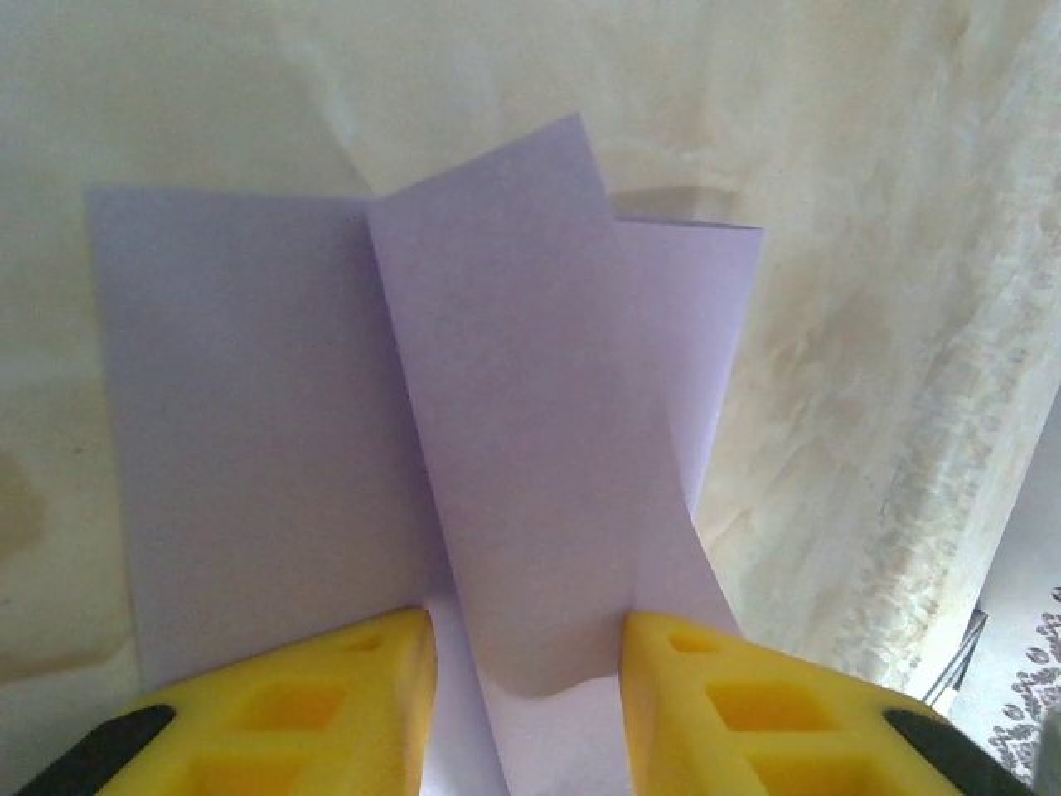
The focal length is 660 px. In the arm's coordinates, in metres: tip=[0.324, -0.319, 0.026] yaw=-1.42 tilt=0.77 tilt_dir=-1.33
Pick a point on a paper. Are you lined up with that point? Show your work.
Paper: pixel (498, 415)
Where the gripper would land if it went straight down: (525, 641)
Offset right in the image ≈ -0.006 m
Offset up in the image ≈ 0.037 m
Image right, in the arm's axes = (cos(yaw), sin(yaw)) = (cos(-1.42), sin(-1.42)) = (0.150, -0.989)
Image up, in the arm's axes = (-sin(yaw), cos(yaw)) = (0.989, 0.150)
Move = offset right × image right + offset up × image up = -0.006 × (0.150, -0.989) + 0.037 × (0.989, 0.150) = (0.036, 0.011) m
New position = tip + move = (0.324, -0.319) + (0.036, 0.011) = (0.360, -0.308) m
Length of the move = √(0.036² + 0.011²) = 0.038 m
Lined up (within 0.02 m)? 0.038 ≥ 0.02, so no
